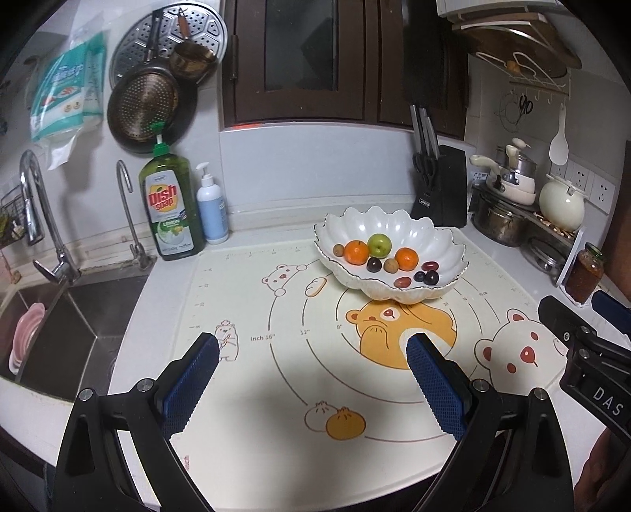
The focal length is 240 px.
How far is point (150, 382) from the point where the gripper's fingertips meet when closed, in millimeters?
88

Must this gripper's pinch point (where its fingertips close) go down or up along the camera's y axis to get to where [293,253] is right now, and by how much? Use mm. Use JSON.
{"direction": "up", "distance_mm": 63}

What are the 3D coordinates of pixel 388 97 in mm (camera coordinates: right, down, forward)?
(212, -476, 532)

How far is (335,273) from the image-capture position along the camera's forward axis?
1.213 feet

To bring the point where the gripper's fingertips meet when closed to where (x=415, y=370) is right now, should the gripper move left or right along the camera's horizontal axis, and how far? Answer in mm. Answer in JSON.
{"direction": "right", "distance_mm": 48}

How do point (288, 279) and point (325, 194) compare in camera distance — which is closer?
point (288, 279)

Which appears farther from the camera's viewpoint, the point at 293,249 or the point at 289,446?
the point at 293,249

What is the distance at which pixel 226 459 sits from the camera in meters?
0.178

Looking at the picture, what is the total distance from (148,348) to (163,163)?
0.332 m

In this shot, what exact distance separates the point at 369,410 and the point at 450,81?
0.911m

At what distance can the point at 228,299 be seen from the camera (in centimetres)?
38.1

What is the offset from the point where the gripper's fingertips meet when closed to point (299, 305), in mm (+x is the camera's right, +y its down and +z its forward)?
(-21, 24, 243)

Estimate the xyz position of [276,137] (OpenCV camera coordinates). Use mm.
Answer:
(-83, -296, 492)

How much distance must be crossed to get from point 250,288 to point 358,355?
0.212m

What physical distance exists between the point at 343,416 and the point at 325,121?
2.069ft

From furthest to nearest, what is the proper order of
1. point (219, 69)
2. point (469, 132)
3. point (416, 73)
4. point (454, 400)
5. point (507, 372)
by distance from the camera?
point (469, 132) → point (416, 73) → point (219, 69) → point (507, 372) → point (454, 400)

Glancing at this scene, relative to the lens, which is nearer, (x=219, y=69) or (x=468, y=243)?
(x=219, y=69)

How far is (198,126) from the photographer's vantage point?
1.397 ft

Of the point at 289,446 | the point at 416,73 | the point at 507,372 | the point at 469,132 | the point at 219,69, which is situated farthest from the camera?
the point at 469,132

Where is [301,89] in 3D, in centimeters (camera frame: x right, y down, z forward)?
(-2.9, -45.0, 49.1)

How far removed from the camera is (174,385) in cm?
6.7

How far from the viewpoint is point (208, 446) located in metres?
0.187

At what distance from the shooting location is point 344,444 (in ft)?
0.655

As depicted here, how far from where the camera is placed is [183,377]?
0.238 feet

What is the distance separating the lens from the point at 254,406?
0.773ft

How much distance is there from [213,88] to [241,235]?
36.0 cm

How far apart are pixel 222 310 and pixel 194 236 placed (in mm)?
207
